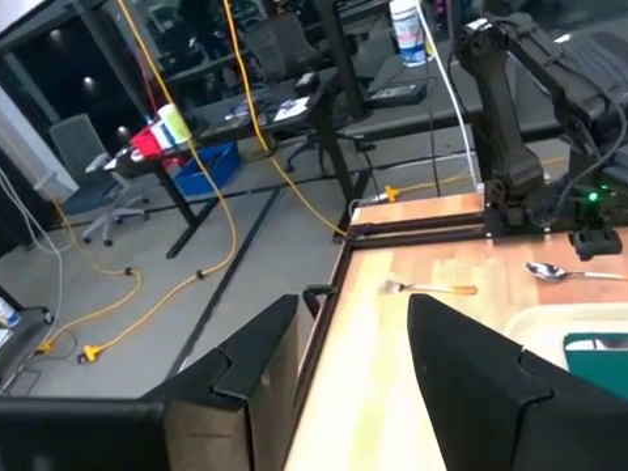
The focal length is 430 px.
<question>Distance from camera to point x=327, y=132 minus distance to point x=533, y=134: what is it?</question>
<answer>Something like 1.36 meters.</answer>
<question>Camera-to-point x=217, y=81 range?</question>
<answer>3.68 meters or so.</answer>
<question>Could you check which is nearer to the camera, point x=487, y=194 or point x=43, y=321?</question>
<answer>Point x=487, y=194 is nearer.</answer>
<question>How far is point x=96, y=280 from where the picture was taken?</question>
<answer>Roughly 3.37 meters from the viewpoint.</answer>
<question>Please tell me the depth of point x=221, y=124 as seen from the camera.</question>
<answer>Close to 2.41 meters.</answer>
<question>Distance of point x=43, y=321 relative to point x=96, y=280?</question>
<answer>~0.47 meters</answer>
